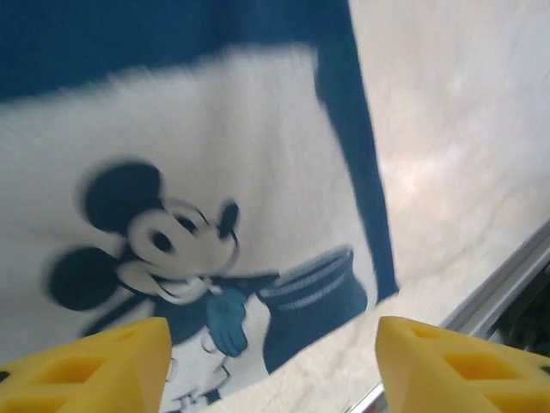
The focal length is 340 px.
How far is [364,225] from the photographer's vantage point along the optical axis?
194mm

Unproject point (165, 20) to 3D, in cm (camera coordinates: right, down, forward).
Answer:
(-4.0, -7.1, 12.8)

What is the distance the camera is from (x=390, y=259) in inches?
8.05

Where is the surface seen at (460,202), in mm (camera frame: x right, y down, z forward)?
(133, -4, 235)

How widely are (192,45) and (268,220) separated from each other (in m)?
0.084

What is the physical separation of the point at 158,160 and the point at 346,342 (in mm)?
141

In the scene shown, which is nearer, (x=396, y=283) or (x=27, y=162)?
(x=27, y=162)

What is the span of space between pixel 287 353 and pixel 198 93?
0.431 feet

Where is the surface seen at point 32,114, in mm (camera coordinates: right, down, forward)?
(-81, -32, 114)

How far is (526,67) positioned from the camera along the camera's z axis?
0.272 meters

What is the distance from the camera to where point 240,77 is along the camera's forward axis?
0.484 feet

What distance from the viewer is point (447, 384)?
0.059 meters

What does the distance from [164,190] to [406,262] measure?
154 millimetres

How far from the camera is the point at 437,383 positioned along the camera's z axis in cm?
6.2

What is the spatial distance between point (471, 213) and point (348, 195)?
115 mm

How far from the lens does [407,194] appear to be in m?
0.211

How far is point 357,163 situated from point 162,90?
0.109m

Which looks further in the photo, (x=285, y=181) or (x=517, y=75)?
(x=517, y=75)

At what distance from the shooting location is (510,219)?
265 mm

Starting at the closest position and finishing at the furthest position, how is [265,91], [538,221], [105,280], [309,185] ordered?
[105,280]
[265,91]
[309,185]
[538,221]

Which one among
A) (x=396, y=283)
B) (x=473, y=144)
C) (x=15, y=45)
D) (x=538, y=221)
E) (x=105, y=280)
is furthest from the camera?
(x=538, y=221)

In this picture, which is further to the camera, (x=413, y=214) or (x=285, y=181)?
(x=413, y=214)

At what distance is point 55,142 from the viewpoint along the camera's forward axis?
11.9cm
